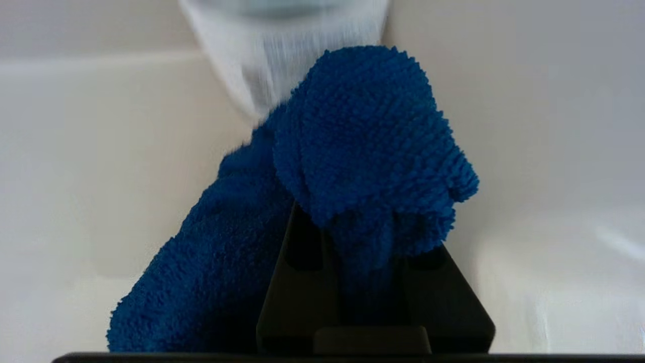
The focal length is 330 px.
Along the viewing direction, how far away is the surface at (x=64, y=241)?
about 16.8cm
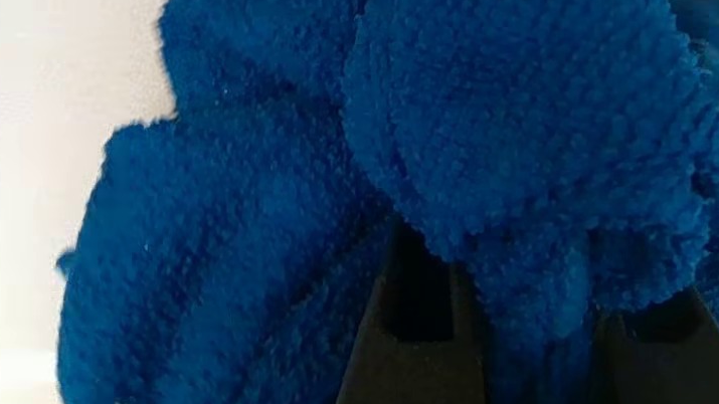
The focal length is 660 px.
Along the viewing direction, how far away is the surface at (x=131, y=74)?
about 17.5cm
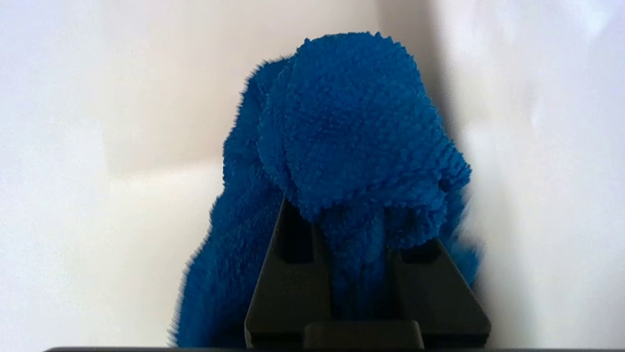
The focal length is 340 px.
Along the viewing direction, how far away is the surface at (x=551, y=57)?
about 21.4cm
